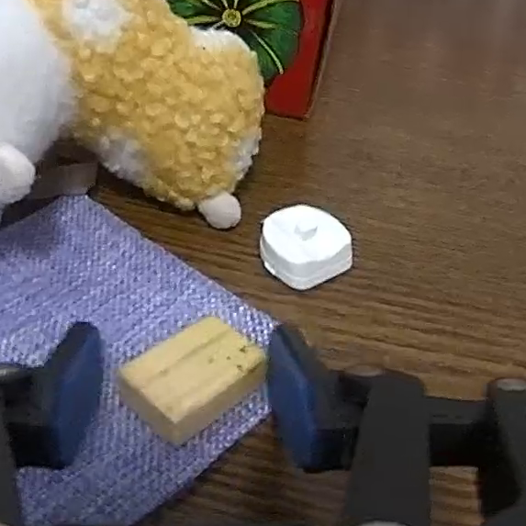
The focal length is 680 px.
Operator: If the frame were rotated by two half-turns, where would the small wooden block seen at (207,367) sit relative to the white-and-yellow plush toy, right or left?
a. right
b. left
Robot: a
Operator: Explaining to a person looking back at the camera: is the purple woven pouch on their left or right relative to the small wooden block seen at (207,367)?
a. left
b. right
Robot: b
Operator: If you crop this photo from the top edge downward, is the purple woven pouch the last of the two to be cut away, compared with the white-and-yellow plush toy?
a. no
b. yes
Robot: b
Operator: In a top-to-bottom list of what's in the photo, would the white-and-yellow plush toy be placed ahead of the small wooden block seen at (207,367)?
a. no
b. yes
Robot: b
